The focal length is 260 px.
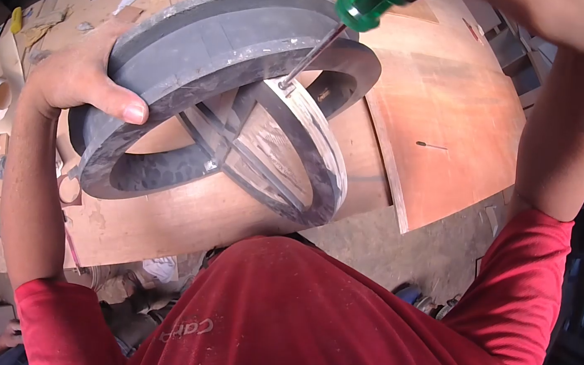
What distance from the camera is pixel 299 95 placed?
23.1cm

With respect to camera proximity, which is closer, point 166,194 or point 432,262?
point 166,194

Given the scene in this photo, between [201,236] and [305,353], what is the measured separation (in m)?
0.486

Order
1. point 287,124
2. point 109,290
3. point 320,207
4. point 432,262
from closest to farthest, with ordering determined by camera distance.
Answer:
point 287,124 → point 320,207 → point 109,290 → point 432,262

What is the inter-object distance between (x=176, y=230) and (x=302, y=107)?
1.623ft

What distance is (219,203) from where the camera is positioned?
627mm

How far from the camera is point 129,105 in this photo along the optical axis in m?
0.148

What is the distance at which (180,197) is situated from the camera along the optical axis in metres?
0.600

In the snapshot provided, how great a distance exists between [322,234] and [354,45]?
138.0 centimetres

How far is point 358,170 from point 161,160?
0.529 m

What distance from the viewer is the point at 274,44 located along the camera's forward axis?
172 millimetres

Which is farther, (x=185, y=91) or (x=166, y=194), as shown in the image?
(x=166, y=194)

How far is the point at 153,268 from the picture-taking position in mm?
1237

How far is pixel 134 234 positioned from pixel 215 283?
390mm

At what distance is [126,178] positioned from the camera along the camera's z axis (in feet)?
1.268

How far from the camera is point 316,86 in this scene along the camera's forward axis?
1.662 ft

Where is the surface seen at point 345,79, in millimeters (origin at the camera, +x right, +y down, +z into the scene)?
(97, -177, 415)

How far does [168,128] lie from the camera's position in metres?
0.625

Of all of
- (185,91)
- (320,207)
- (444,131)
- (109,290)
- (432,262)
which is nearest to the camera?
(185,91)

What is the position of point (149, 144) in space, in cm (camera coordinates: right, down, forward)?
(-37.6, -10.0, 60.0)

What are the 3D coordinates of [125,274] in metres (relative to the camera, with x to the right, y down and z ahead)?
(-0.962, 0.558, 1.209)

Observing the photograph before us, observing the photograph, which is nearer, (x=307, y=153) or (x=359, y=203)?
(x=307, y=153)

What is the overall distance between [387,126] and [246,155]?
50.2cm
